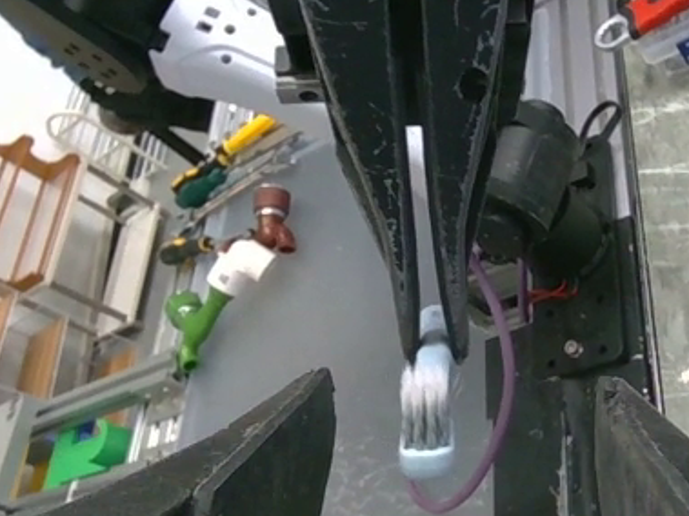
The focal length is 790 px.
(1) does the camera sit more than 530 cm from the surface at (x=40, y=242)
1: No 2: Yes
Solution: 1
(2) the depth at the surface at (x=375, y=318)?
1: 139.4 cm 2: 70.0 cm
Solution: 2
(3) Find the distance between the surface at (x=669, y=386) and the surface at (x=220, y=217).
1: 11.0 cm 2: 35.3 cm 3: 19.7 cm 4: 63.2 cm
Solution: 4
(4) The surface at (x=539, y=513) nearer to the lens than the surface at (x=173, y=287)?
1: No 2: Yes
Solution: 2
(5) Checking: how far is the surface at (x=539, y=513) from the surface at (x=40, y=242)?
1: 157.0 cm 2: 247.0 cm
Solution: 2
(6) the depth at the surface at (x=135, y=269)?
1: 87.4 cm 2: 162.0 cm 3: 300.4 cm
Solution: 3
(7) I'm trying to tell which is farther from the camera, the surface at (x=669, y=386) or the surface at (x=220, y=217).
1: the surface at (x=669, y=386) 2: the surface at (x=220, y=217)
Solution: 2
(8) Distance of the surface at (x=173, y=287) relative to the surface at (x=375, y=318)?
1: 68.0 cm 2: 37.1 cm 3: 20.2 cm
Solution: 2
